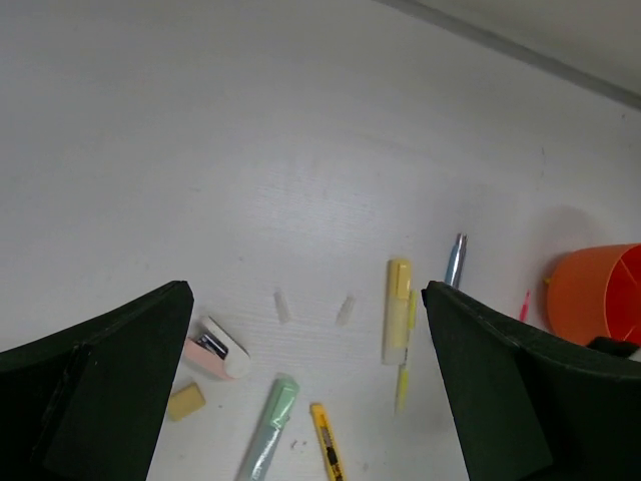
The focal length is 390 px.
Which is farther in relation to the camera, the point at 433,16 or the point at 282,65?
the point at 433,16

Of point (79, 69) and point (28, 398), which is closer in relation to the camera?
point (28, 398)

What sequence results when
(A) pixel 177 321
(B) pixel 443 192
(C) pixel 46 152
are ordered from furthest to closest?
(B) pixel 443 192
(C) pixel 46 152
(A) pixel 177 321

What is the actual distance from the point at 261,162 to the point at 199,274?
0.13 m

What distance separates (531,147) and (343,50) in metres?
0.29

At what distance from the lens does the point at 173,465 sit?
0.37 meters

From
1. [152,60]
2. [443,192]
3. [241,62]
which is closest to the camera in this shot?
[152,60]

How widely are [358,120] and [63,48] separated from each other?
0.30 m

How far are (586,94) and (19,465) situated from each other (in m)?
0.71

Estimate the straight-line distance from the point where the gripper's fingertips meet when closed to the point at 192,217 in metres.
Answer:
0.27

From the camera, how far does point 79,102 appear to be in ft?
1.18

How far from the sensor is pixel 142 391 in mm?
110

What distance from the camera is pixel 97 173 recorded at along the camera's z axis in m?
0.36

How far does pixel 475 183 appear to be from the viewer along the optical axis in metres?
0.49

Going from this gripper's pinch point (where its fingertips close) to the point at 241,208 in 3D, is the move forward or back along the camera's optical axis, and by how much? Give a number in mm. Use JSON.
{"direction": "forward", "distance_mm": 252}

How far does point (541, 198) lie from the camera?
52.8cm

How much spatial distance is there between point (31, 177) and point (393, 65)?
1.298 ft

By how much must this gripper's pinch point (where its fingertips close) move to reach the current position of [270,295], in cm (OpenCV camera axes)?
(-4.8, 3.5, 25.7)

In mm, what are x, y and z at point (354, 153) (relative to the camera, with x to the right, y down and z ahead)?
(35, -104, 444)

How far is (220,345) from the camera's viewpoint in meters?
0.36

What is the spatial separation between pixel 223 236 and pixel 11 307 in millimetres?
190

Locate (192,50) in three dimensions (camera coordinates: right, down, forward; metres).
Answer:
(-0.133, -0.198, 0.395)

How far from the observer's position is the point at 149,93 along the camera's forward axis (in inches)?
14.93

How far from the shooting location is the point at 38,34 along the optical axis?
0.35 m

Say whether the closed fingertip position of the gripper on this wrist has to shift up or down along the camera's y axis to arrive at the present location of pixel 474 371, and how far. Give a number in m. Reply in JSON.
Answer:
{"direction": "down", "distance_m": 0.017}

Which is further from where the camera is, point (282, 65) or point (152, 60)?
point (282, 65)

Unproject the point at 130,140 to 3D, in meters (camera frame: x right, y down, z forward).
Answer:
(-0.184, -0.100, 0.372)
